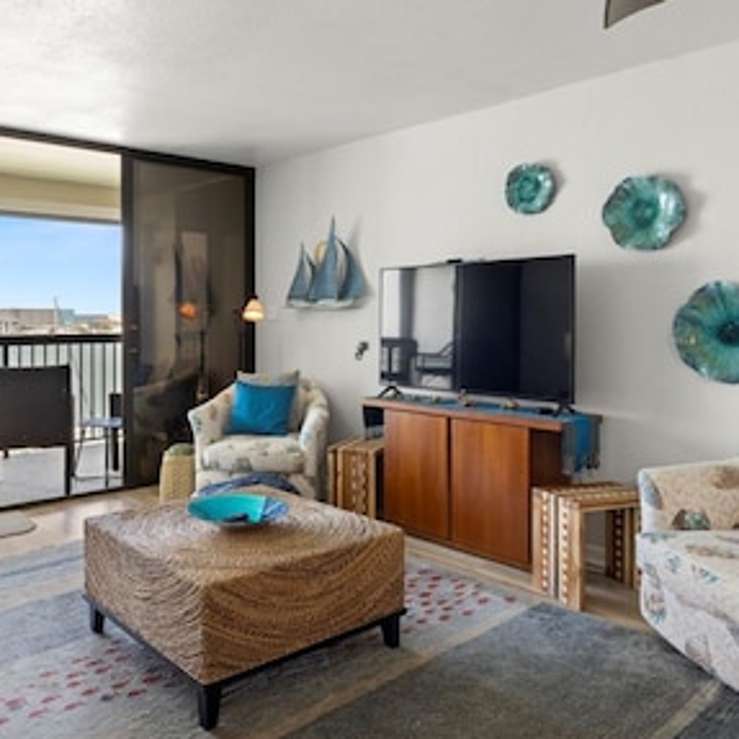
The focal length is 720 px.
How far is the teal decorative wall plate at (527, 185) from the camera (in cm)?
373.4
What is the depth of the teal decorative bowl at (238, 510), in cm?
263.3
